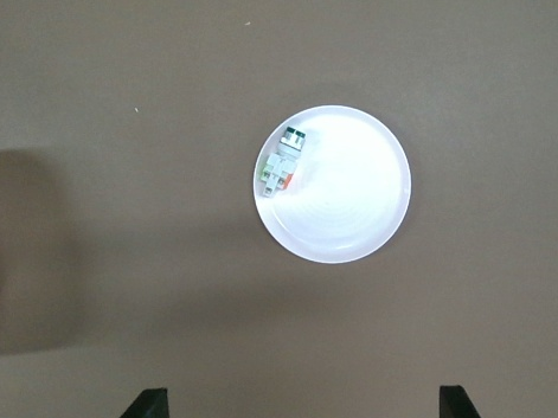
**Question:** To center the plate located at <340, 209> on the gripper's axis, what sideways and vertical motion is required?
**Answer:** It's 2.2 cm to the right and 3.8 cm up.

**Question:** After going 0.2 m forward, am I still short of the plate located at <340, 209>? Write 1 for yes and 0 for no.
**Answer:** 1

